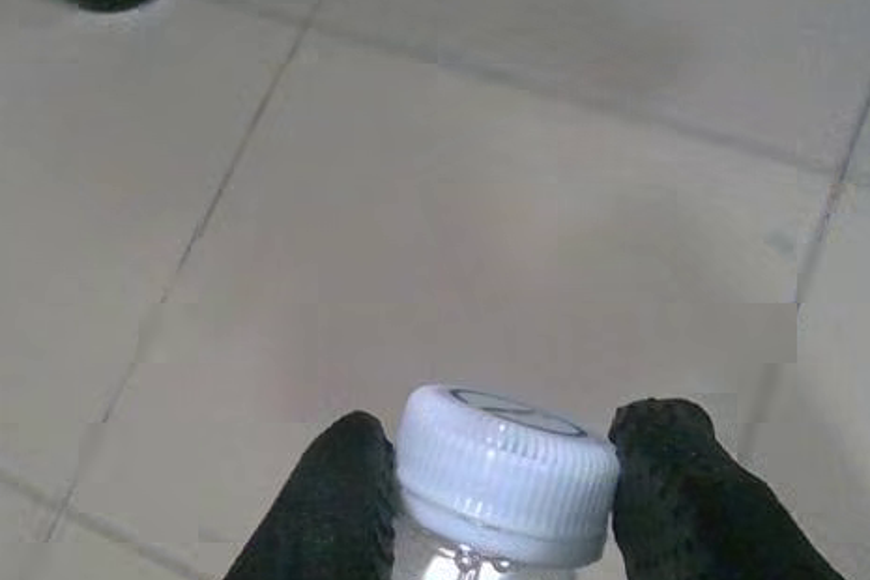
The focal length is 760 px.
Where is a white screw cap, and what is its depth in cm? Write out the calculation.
Position in the image: (502, 478)
Opposite edges: (397, 452), (611, 505)
Size in pixels = sqrt((611 - 397)^2 + (505 - 452)^2) = 220 px
Real size: about 2.8 cm
Depth = focal length * real size / size in pixels = 760 * 2.8 / 220 = 9.7 cm
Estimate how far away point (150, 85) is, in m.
0.817
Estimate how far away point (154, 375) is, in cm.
71.6
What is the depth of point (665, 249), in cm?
65.1
